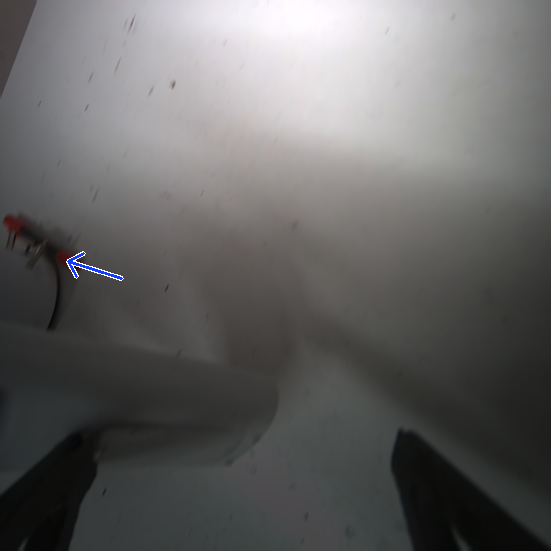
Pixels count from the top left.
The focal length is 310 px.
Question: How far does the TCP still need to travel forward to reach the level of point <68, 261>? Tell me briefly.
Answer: 177 millimeters more.

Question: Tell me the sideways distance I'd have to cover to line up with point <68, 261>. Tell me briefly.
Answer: 146 millimeters left, approximately.

